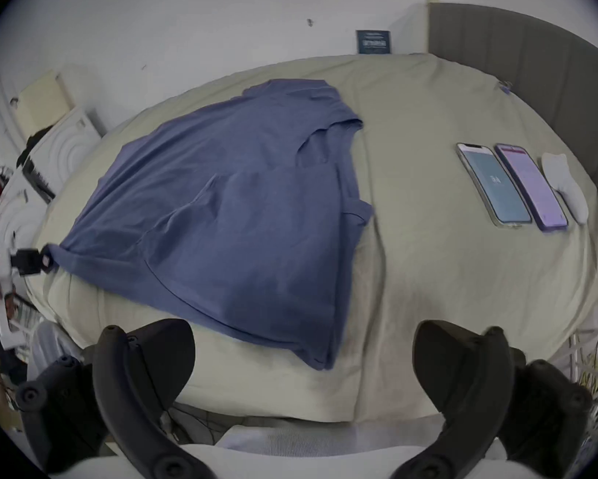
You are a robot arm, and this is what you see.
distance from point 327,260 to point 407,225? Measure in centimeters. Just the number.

8.6

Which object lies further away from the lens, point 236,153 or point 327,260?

point 236,153

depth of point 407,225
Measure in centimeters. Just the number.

18.0

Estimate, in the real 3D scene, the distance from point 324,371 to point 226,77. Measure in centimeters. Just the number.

108.8

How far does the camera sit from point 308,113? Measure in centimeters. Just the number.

30.7

